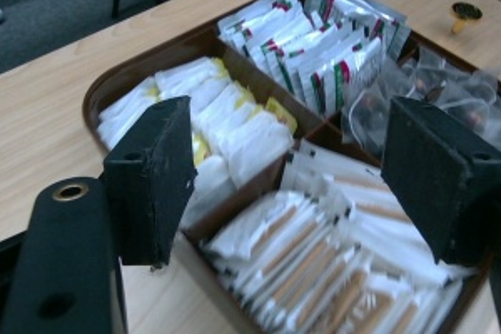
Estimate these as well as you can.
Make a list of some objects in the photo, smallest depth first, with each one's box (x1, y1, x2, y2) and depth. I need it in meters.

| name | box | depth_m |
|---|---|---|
| clear plastic packet | [337, 272, 414, 334] | 0.182 |
| clear plastic packet | [240, 225, 336, 321] | 0.183 |
| clear plastic packet | [284, 245, 366, 332] | 0.187 |
| clear plastic packet | [204, 190, 307, 261] | 0.201 |
| clear plastic packet | [337, 209, 474, 287] | 0.203 |
| small gold cup | [451, 2, 483, 33] | 0.386 |

